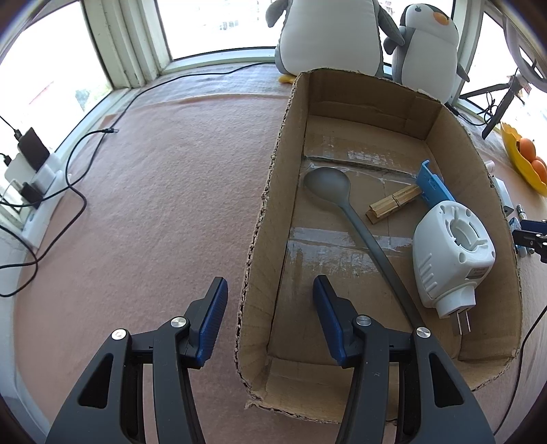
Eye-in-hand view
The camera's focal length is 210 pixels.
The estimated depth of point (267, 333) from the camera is 109 millimeters.
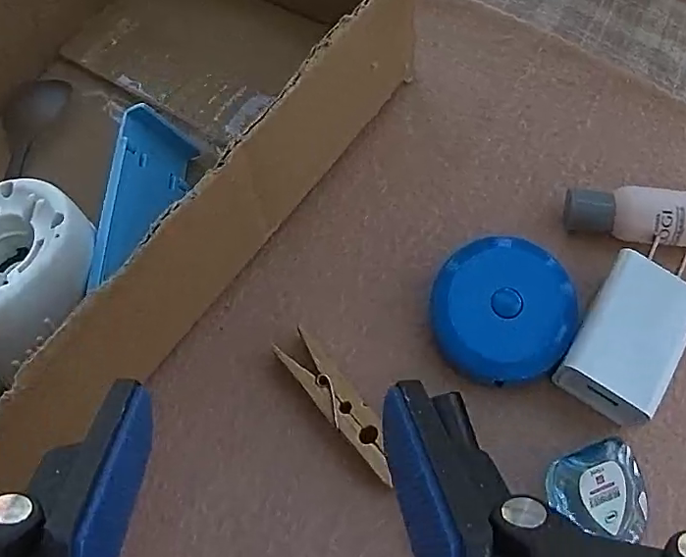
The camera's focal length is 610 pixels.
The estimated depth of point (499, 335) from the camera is 187 millimeters.
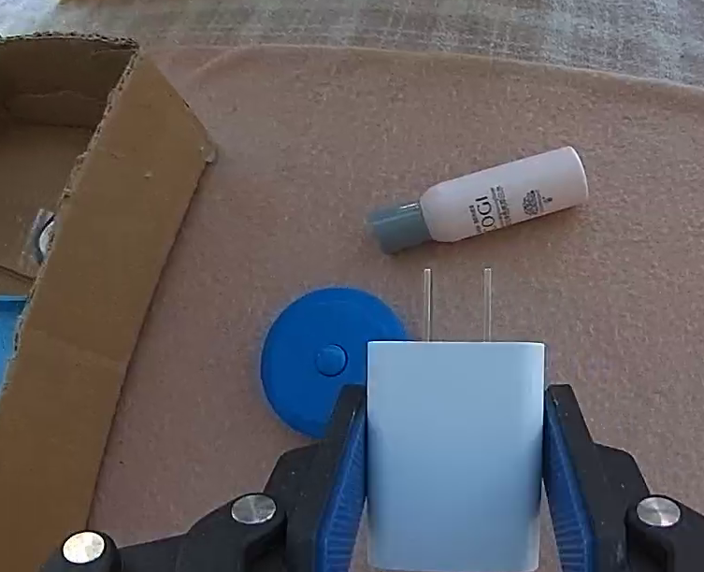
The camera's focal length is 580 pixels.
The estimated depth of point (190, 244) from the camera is 225 millimeters.
